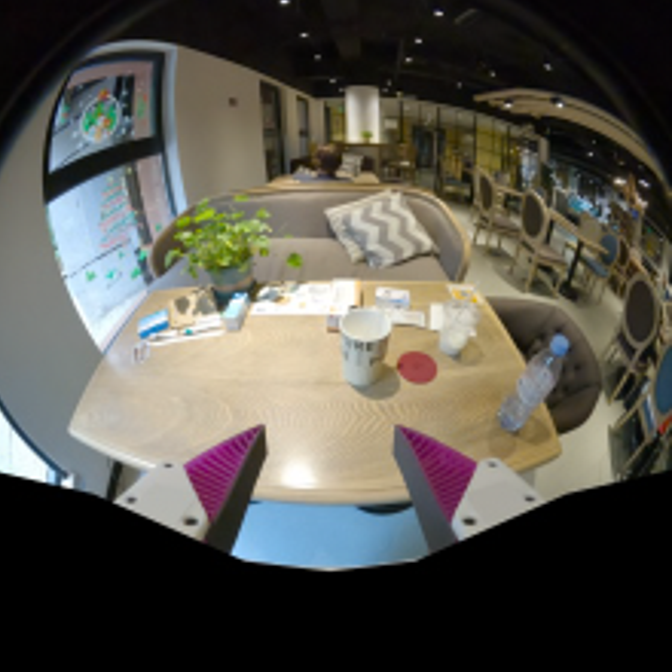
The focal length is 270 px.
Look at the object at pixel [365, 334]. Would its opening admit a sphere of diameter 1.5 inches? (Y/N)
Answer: Y.
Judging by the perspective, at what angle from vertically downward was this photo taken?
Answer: 47°.
